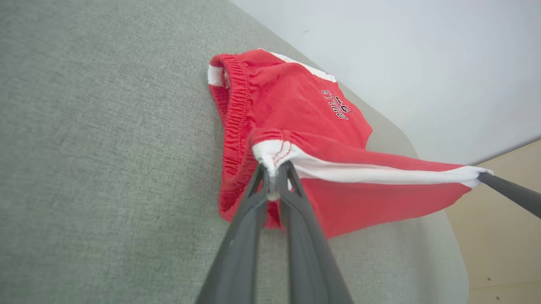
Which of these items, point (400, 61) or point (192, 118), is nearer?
point (192, 118)

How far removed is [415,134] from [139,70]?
104.6 cm

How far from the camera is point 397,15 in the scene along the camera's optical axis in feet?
1.75

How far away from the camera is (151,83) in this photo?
16.5cm

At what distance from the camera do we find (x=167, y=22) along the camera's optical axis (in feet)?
0.69

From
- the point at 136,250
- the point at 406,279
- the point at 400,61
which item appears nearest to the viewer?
the point at 136,250

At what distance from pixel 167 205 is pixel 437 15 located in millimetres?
764

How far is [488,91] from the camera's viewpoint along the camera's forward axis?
0.73 meters

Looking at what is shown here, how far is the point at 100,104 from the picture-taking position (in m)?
0.14

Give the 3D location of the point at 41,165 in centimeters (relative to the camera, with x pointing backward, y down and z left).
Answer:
(-10.7, 0.7, 12.5)

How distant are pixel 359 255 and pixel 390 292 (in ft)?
0.23

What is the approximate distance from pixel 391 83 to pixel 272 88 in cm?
61.7

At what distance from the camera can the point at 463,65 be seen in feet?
2.14

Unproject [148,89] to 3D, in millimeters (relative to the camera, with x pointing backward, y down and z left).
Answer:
(-161, -49, 95)

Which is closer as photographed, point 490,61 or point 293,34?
point 293,34

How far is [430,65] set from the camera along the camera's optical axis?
2.128 ft

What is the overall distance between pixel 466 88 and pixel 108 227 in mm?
1038

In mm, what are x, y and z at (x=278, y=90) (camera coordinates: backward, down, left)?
(-255, -74, -10)

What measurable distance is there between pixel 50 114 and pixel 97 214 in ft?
0.22

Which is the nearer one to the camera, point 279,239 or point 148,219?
point 148,219

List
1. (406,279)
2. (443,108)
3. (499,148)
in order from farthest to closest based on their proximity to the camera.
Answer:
(499,148) → (443,108) → (406,279)

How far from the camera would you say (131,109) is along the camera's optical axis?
0.483ft

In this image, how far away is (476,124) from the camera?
34.12 inches
